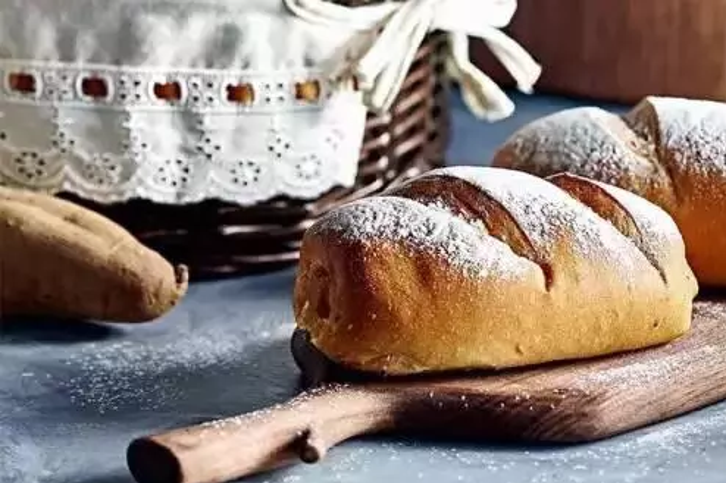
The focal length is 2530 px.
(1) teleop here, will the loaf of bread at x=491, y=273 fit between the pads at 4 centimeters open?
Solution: No.
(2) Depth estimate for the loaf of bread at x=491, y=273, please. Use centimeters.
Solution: 101.5 centimeters.
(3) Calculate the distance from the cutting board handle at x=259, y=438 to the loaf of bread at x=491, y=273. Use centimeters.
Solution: 12.8 centimeters.
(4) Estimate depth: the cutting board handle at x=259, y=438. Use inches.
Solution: 37.2 inches.
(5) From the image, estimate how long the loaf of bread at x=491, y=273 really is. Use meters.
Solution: 0.158 meters.
